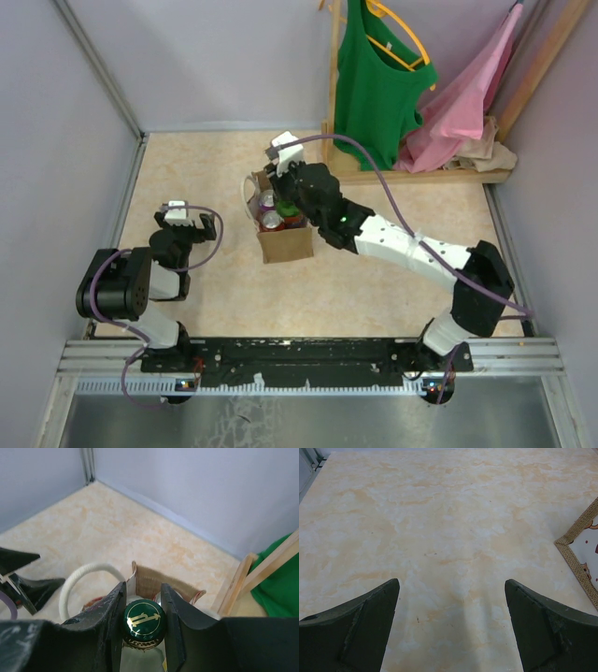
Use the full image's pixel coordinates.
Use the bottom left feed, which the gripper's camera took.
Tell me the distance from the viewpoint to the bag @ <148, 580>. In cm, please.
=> Roughly 34.7 cm.
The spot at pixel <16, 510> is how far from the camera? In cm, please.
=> I'd estimate 57.7 cm.
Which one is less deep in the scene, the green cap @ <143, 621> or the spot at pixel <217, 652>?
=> The spot at pixel <217, 652> is in front.
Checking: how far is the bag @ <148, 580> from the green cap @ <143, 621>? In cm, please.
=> approx 24.1 cm
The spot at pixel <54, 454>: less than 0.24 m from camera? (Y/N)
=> N.
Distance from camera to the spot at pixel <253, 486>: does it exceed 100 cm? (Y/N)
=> N.
